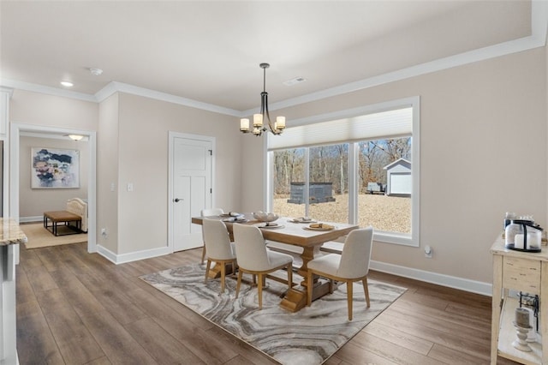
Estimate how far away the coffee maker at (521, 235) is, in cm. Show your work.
Edge pixels: (504, 235), (542, 235)
True size: about 24.0 cm
Size in pixels = 542 - 504 = 38 px
Focal length: about 280 px
Distance from the camera = focal length * true size / size in pixels = 280 * 24.0 / 38 = 176.8 cm
